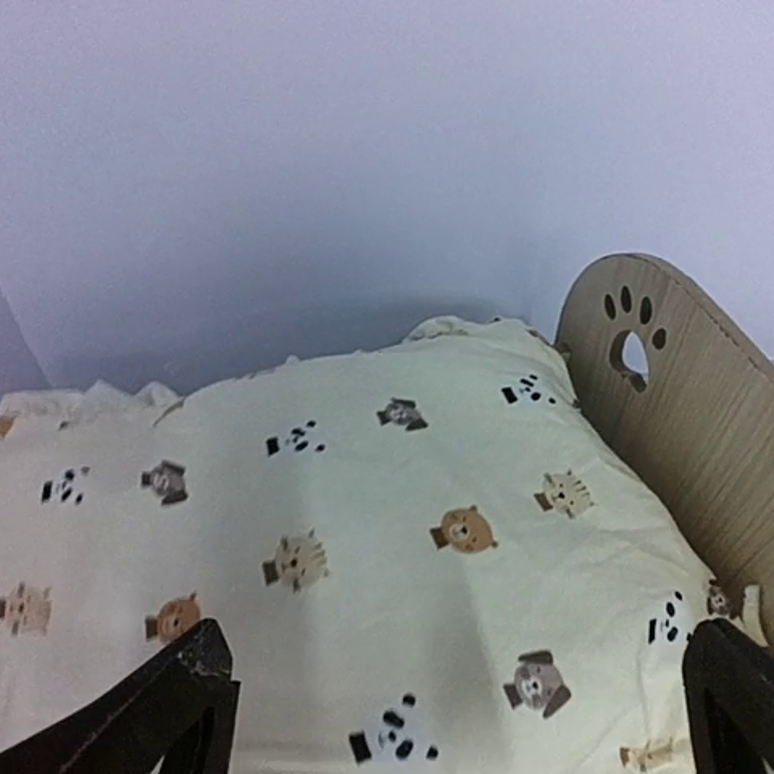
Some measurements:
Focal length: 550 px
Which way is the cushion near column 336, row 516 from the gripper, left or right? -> left
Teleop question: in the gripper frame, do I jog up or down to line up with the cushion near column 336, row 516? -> down
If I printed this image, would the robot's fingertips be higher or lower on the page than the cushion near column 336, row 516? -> lower
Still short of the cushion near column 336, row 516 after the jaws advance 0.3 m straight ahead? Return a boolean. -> false
